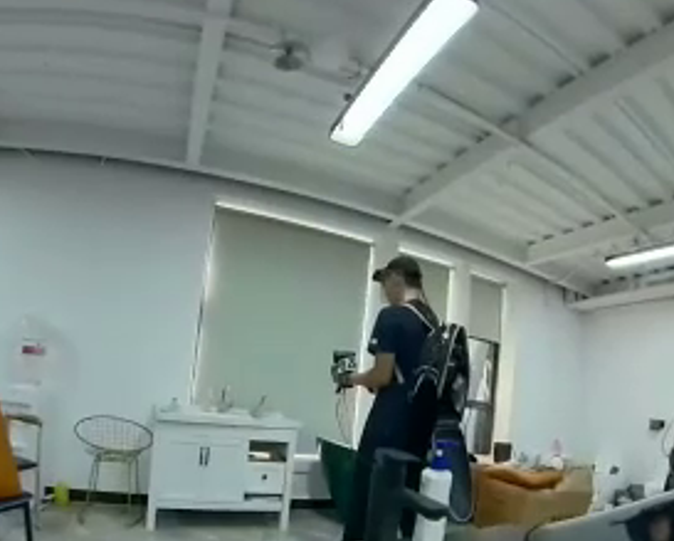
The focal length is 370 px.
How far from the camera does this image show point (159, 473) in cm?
194.7

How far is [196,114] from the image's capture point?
2496mm

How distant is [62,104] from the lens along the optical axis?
247.1 centimetres

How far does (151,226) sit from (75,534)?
2.399m

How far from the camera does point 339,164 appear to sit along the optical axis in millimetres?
3392

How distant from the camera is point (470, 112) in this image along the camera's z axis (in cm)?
227.0

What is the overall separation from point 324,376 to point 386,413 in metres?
1.880

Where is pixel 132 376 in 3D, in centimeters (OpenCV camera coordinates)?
(-156.5, 74.5, 250.5)

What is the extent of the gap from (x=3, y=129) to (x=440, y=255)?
14.202 ft

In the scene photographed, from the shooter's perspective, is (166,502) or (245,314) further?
(245,314)

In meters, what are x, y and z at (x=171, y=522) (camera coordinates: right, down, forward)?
(-1.131, 1.666, 1.976)

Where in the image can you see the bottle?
(440, 492)

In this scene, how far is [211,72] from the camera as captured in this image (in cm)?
215.3

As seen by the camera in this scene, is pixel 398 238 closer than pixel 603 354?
Yes

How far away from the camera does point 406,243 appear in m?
4.066

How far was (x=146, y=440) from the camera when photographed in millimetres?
2392

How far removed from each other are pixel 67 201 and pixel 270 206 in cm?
175.6

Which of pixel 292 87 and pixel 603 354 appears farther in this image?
pixel 603 354
